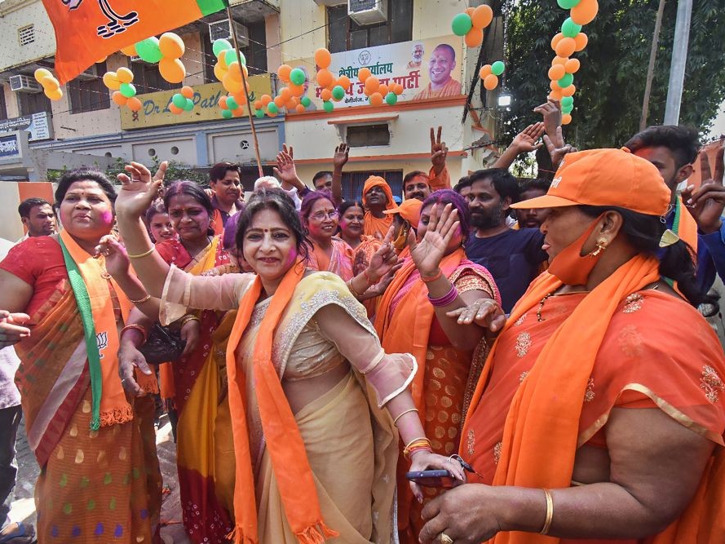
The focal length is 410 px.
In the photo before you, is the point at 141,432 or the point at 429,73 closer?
the point at 141,432

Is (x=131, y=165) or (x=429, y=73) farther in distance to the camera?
(x=429, y=73)

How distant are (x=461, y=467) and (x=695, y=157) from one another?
213 centimetres

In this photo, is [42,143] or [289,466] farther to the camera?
[42,143]

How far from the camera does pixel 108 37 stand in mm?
2956

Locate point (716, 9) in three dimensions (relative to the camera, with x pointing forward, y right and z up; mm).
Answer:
(7437, 6553, 4860)

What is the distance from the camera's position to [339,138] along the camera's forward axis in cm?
1129

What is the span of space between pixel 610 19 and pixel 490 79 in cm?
337

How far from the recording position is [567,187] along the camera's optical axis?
1.24 metres

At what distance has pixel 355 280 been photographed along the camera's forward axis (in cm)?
236

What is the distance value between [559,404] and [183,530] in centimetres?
257

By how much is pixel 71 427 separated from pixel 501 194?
2.74 meters

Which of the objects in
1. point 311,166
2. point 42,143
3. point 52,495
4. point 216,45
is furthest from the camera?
point 42,143

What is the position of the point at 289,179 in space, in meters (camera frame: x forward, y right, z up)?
(4.24, -0.75, 0.96)

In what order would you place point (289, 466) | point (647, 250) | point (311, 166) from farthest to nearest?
point (311, 166) → point (289, 466) → point (647, 250)

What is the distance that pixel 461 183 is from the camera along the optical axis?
3.07 metres

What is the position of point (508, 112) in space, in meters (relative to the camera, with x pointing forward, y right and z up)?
(10.73, 3.87, 4.23)

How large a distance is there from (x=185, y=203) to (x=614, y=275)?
2.33 m

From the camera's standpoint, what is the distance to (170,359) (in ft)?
6.86

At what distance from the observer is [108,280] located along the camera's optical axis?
6.96 ft

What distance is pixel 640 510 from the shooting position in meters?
0.94

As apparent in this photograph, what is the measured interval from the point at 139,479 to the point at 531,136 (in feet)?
12.2

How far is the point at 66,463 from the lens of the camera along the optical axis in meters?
1.94
